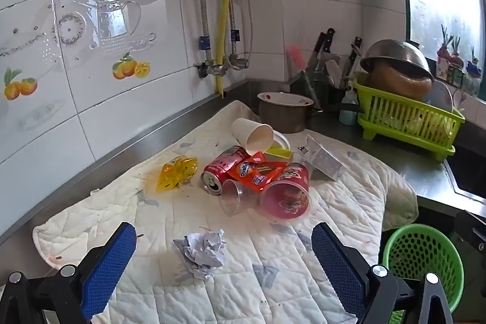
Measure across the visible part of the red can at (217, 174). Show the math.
True size ≈ 11.9 cm
Opposite edges: (205, 190), (239, 146)
Apparent size = sqrt((239 - 205)^2 + (190 - 146)^2) = 56 px
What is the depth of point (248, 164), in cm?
42.3
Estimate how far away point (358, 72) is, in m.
0.698
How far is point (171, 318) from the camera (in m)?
0.242
